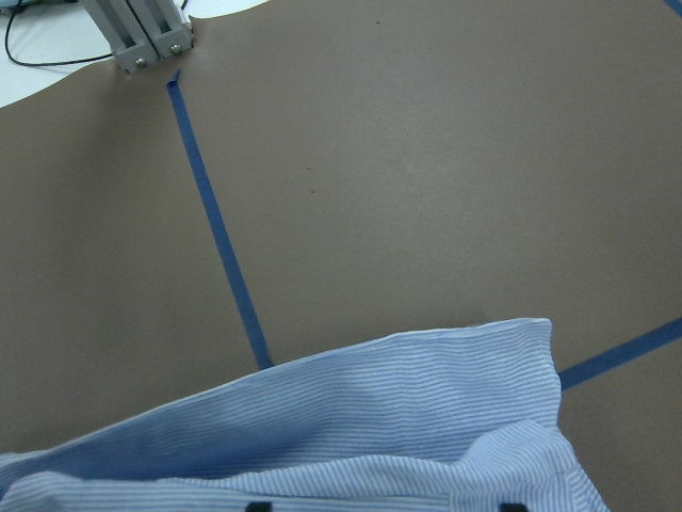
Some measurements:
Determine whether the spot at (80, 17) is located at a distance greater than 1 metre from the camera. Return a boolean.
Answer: False
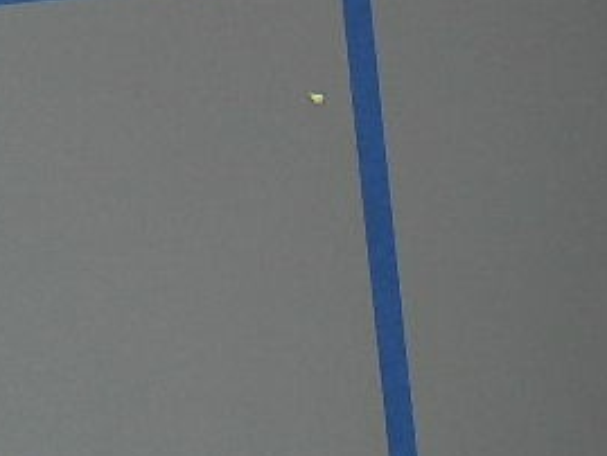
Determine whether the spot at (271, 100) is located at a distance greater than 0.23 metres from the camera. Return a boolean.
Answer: True
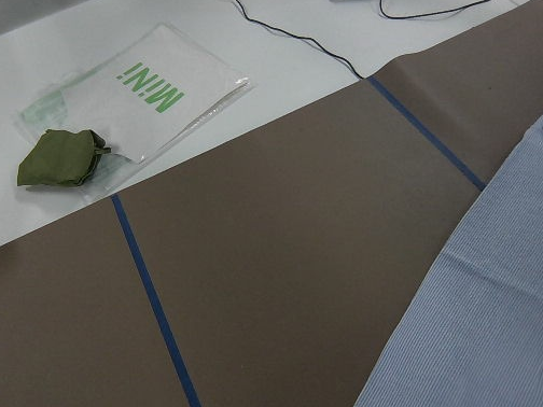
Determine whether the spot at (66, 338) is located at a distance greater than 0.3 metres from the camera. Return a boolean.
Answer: True
